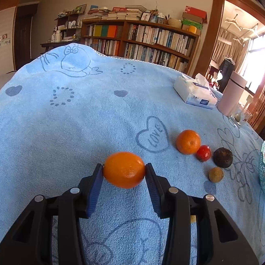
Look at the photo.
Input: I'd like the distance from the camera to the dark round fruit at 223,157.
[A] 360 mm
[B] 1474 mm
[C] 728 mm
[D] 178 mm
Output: D
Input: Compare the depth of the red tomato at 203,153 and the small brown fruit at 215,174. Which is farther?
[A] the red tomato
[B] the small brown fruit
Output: A
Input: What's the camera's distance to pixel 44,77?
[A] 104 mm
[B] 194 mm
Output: B
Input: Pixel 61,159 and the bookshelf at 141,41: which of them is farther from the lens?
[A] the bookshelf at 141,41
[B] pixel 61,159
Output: A
